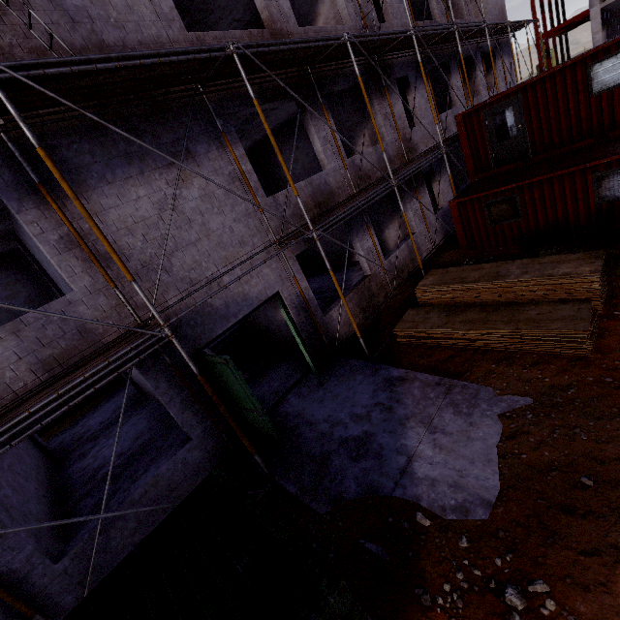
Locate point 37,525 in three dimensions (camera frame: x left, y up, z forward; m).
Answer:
(3.58, -2.83, 4.07)

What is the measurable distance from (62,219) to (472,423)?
8546 mm

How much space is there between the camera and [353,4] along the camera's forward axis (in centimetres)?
1120

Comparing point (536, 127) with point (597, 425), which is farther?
point (536, 127)

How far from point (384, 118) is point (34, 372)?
13587 mm

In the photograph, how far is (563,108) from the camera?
401 inches

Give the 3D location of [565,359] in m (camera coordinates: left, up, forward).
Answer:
(-5.30, -1.04, 6.44)

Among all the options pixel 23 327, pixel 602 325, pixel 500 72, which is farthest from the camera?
pixel 500 72

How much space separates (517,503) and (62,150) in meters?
9.72

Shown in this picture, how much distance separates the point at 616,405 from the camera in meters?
5.32

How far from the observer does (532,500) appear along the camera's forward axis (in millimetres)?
4629

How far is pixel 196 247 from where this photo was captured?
7316 mm

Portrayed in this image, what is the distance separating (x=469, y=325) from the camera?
25.5ft

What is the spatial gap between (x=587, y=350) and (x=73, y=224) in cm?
1018

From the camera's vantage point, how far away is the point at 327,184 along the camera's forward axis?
10.2 metres

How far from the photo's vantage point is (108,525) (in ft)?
20.0

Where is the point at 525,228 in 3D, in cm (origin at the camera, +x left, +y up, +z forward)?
(-733, 279, 1055)

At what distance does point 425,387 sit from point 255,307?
15.5ft

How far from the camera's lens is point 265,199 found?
339 inches

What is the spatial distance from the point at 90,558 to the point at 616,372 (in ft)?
34.8

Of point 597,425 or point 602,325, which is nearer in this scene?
point 597,425

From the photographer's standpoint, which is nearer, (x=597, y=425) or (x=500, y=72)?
(x=597, y=425)

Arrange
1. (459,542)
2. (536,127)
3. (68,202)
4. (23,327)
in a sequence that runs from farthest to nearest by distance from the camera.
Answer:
(536,127), (68,202), (23,327), (459,542)
